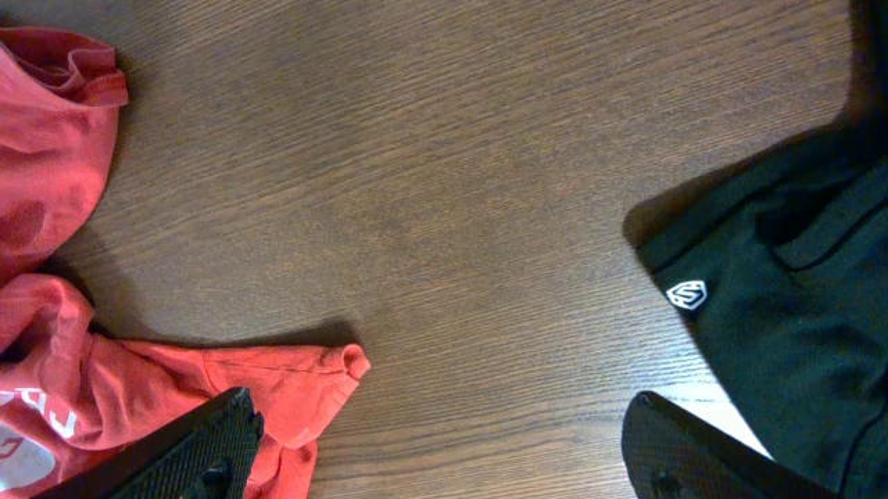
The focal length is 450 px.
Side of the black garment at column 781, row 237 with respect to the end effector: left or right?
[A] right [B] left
A
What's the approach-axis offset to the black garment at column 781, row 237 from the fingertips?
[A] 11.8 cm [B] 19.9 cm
A
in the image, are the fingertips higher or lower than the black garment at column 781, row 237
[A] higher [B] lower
B
